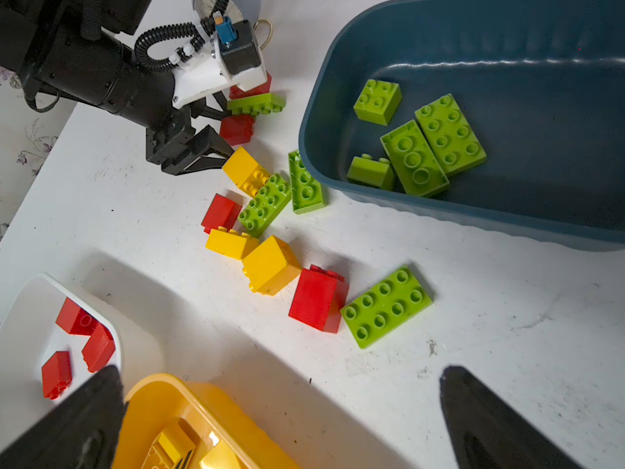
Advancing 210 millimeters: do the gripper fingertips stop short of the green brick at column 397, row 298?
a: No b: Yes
a: No
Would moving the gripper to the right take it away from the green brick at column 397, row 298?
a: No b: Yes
a: No
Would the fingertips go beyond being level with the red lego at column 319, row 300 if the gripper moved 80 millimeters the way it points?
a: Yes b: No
b: No
